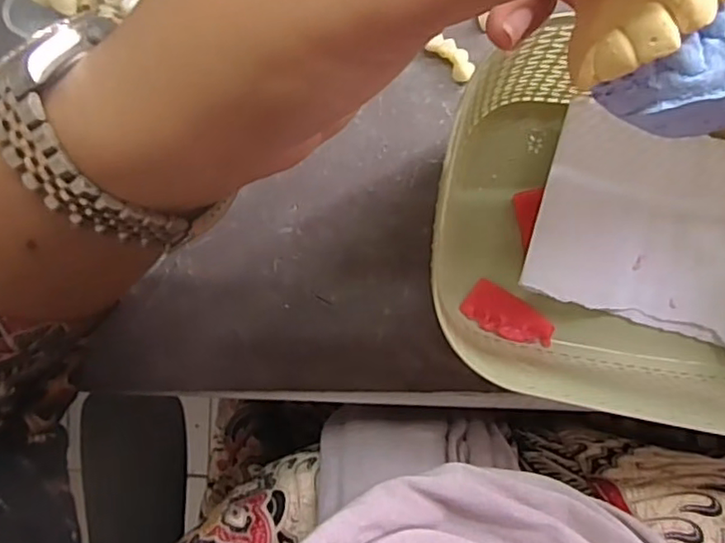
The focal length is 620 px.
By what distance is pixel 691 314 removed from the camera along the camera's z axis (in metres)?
0.264

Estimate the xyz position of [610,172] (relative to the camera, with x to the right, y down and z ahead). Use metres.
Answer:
(0.103, -0.041, 0.258)

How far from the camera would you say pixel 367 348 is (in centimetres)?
27.7

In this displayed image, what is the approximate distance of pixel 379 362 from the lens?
277 mm

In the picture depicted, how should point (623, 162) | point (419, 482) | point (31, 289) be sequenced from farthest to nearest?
point (623, 162) > point (419, 482) > point (31, 289)

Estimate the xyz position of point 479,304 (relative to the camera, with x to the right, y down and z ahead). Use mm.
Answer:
(50, 14, 269)

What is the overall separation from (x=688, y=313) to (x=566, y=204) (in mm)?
72

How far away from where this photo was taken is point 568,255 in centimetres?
25.7

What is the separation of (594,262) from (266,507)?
0.537 ft

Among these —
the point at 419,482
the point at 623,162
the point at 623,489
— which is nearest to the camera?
the point at 419,482

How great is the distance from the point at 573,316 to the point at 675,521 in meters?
0.086

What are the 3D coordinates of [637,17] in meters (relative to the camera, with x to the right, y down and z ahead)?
(0.052, -0.048, 0.118)

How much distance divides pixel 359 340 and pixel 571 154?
0.119 metres

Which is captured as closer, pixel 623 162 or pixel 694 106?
pixel 694 106

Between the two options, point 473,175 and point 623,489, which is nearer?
point 623,489

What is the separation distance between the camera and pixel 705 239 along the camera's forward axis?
0.263 meters

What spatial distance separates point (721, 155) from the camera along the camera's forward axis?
259 mm

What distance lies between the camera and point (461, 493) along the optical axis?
203 mm

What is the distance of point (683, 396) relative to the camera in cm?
23.2

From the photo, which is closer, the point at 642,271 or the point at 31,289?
the point at 31,289

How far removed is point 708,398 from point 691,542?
2.04 inches

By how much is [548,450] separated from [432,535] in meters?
0.094

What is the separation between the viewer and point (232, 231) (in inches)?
11.03
